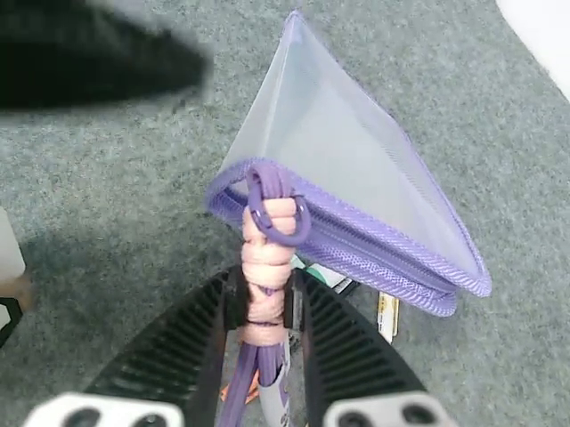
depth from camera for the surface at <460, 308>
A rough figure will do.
Roughly 0.29 m.

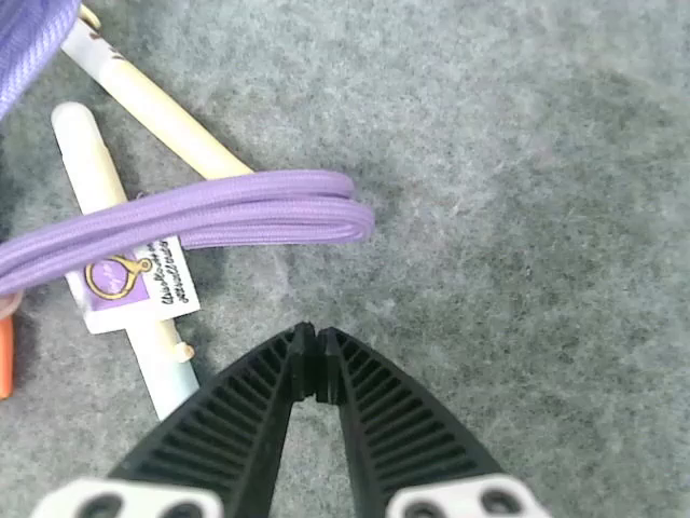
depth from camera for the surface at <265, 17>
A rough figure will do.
Roughly 0.16 m.

